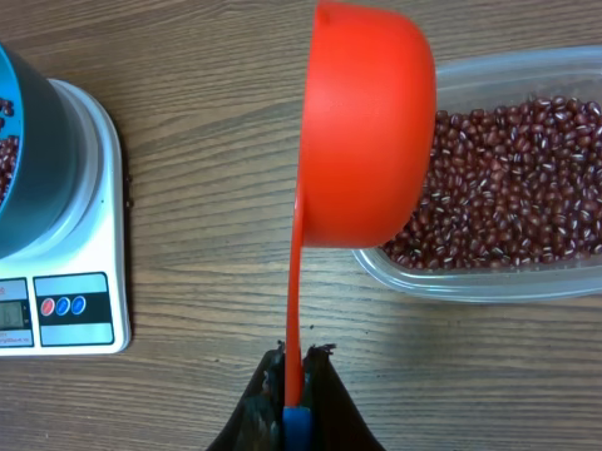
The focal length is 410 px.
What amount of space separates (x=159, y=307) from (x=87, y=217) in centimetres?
8.7

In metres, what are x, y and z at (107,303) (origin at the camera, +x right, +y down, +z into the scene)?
(-0.144, 0.058, 0.304)

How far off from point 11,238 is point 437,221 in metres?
0.257

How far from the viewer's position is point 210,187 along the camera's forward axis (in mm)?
313

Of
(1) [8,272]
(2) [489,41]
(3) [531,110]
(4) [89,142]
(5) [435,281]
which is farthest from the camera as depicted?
(1) [8,272]

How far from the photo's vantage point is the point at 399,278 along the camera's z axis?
0.203 m

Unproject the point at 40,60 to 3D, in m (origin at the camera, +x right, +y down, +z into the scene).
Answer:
(-0.232, -0.147, 0.363)

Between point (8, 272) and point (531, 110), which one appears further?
point (8, 272)

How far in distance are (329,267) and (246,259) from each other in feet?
0.203

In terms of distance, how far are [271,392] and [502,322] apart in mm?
230

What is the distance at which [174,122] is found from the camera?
32.4cm

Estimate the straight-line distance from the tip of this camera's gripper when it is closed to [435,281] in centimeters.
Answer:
12.6

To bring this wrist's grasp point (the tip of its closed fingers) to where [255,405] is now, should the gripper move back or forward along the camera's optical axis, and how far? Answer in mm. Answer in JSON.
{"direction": "back", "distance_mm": 28}

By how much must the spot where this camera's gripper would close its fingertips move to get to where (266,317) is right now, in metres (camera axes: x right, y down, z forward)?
(-0.026, 0.032, 0.199)

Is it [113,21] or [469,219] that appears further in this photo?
[113,21]

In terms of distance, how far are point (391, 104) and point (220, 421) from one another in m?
0.283

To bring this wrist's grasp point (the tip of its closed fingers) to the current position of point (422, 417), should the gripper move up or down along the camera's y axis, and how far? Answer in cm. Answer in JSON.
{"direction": "down", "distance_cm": 9.1}

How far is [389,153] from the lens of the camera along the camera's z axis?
8.3cm

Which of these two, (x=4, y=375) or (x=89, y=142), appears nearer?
(x=89, y=142)

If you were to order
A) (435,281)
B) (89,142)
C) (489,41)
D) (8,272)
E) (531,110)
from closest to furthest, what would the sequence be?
(435,281)
(531,110)
(489,41)
(89,142)
(8,272)

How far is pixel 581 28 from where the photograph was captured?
259 millimetres

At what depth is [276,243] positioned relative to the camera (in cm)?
29.6

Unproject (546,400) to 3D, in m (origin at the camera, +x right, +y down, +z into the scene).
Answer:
(0.151, 0.108, 0.247)

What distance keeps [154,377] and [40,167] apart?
0.171 meters

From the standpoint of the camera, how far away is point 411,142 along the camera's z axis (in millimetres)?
84

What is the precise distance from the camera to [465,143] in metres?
0.240

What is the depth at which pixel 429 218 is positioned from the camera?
9.10 inches
